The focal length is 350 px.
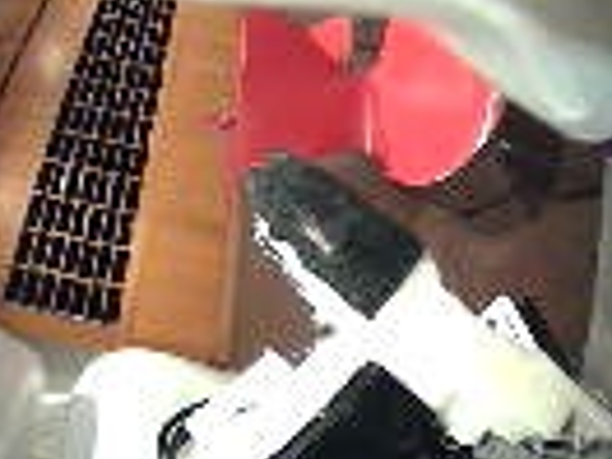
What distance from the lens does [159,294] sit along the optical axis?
2.918 meters

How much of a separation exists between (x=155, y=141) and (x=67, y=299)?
1.585m

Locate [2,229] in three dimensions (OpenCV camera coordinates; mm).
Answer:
(-2391, 160, 2229)

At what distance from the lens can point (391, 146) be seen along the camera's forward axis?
0.904 meters

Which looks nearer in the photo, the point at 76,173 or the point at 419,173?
the point at 419,173

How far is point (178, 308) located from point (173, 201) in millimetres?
933

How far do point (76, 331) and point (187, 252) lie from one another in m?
1.163

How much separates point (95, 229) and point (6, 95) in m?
1.486

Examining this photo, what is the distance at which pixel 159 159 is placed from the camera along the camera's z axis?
9.550ft

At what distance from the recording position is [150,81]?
2.872 meters

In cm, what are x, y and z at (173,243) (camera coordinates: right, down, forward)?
(-110.9, 15.4, 298.0)

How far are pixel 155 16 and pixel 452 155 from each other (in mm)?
3436

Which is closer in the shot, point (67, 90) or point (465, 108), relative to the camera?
point (465, 108)

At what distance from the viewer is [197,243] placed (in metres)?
3.079

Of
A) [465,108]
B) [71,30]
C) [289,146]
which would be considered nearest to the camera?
[465,108]

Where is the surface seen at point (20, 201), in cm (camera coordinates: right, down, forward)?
(-228.4, -9.7, 230.9)

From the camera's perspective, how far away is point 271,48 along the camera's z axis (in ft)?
2.811

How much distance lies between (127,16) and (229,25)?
112.3 cm

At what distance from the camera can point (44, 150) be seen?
2391mm

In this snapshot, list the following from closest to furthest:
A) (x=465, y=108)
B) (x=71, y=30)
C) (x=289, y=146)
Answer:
1. (x=465, y=108)
2. (x=289, y=146)
3. (x=71, y=30)

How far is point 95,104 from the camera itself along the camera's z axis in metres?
2.609

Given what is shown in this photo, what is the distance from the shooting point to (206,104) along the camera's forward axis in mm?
3135

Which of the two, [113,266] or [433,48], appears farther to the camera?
[113,266]
